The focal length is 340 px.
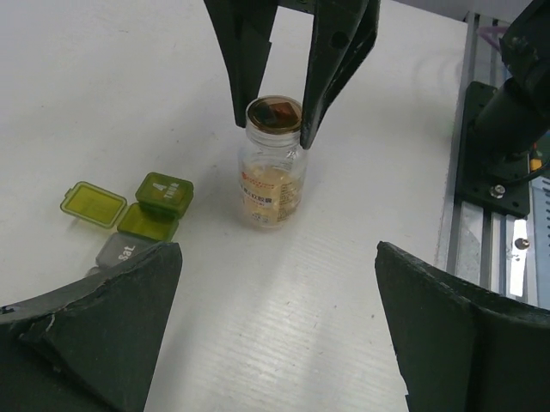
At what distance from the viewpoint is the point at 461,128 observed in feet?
1.26

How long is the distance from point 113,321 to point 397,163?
0.31 m

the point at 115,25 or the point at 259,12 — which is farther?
the point at 115,25

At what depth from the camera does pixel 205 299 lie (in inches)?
9.79

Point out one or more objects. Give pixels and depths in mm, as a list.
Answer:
- pills [278, 202]: 256 mm

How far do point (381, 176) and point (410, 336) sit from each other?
0.24m

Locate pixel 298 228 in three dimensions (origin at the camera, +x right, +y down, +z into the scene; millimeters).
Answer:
(20, 17, 289)

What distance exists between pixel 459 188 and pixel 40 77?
448 mm

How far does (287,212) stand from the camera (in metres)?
0.28

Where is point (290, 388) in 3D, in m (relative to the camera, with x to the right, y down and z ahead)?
(0.010, 0.119, 0.223)

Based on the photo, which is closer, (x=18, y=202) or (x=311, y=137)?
(x=311, y=137)

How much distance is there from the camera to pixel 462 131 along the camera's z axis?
376mm

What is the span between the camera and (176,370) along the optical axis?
0.22 meters

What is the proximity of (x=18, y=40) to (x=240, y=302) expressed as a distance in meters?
0.40

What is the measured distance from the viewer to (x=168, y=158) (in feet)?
1.03

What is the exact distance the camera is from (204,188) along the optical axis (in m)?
0.30

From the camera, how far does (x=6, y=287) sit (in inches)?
9.34

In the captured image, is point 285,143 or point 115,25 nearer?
point 285,143
